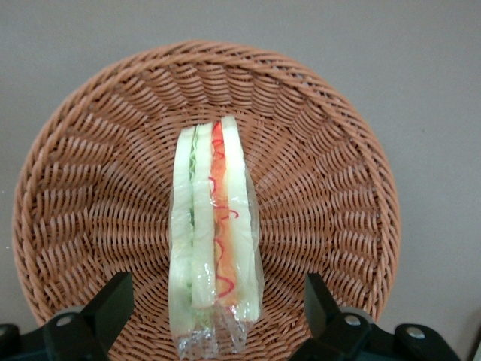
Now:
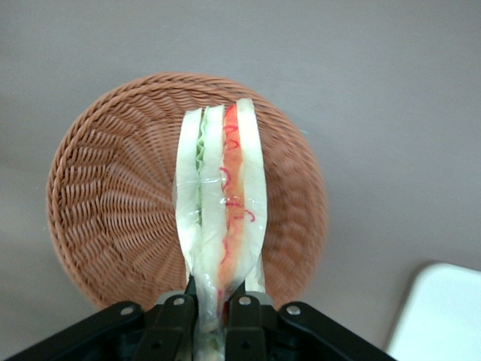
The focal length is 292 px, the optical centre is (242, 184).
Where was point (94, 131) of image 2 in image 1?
[91, 115]
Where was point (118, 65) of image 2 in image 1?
[129, 37]
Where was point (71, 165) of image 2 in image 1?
[55, 162]
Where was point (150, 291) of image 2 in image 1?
[149, 339]
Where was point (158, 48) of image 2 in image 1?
[183, 20]
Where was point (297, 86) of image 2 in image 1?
[354, 80]
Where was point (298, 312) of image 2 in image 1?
on the gripper
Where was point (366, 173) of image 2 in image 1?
[431, 192]
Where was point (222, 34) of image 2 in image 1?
[265, 9]
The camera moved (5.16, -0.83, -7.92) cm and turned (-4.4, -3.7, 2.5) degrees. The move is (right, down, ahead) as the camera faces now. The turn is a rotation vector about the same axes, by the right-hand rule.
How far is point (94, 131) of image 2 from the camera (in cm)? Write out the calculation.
Match in image 1: (91, 115)
Lens distortion: small
Corrected for the turn = (91, 115) rotated by (4.4, 3.7, -2.5) degrees = (108, 100)
Parallax in y = 100 − 131 = -31 px
Pixels from centre = 100 − 184 = -84 px
Depth = (focal length × move down − pixels from centre × move ahead) ÷ parallax = (292 × (-0.83) − (-84) × (-7.92)) ÷ (-31) = (-242.36 − 665.28) ÷ (-31) = -907.64 ÷ (-31) = 29.3 cm
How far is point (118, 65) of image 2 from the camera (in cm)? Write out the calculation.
Match in image 1: (129, 37)
Lens distortion: small
Corrected for the turn = (129, 37) rotated by (4.4, 3.7, -2.5) degrees = (139, 17)
Parallax in y = 17 − 65 = -48 px
Pixels from centre = 17 − 184 = -167 px
Depth = (focal length × move down − pixels from centre × move ahead) ÷ parallax = (292 × (-0.83) − (-167) × (-7.92)) ÷ (-48) = (-242.36 − 1322.64) ÷ (-48) = -1565 ÷ (-48) = 32.6 cm
